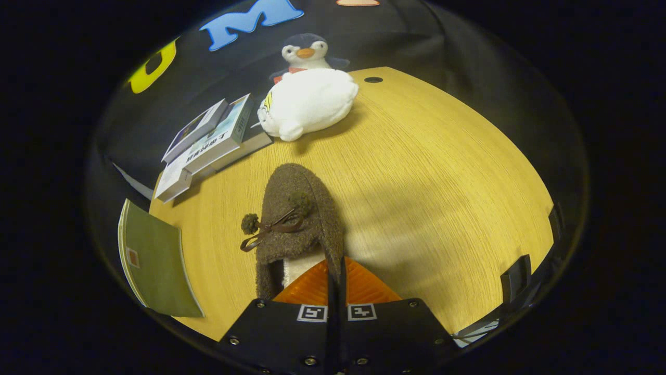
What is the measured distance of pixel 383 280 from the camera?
16.6cm

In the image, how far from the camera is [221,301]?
0.183 metres

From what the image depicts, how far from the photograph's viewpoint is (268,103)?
9.77 inches

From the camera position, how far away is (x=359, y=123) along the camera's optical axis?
0.938ft

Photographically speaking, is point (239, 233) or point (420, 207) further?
point (239, 233)

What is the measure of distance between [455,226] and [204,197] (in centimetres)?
45.8

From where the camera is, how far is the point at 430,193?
0.653 ft

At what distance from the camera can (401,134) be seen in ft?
0.830

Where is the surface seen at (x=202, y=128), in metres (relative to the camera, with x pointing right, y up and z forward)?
(-0.326, 0.181, 0.284)

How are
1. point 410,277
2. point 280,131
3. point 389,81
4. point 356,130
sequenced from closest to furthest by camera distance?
1. point 410,277
2. point 280,131
3. point 356,130
4. point 389,81

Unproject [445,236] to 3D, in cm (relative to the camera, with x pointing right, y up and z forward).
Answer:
(13.0, -5.9, 17.1)

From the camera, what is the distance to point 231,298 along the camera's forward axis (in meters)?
0.184

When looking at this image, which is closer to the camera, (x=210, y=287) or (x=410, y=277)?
(x=410, y=277)

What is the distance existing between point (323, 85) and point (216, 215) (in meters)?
0.323

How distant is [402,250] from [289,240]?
126 mm

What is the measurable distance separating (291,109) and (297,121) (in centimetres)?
2.6

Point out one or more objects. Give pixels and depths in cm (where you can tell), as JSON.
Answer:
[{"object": "wooden table", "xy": [432, 172], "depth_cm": 21.1}, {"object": "green booklet", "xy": [154, 260]}, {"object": "penguin plush", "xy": [305, 51]}, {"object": "dark clip", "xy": [515, 278]}, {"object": "brown fuzzy shoe", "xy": [299, 209], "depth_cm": 15.2}, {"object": "white plush toy", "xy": [306, 101], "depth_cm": 22.7}]

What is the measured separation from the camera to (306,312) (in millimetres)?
62
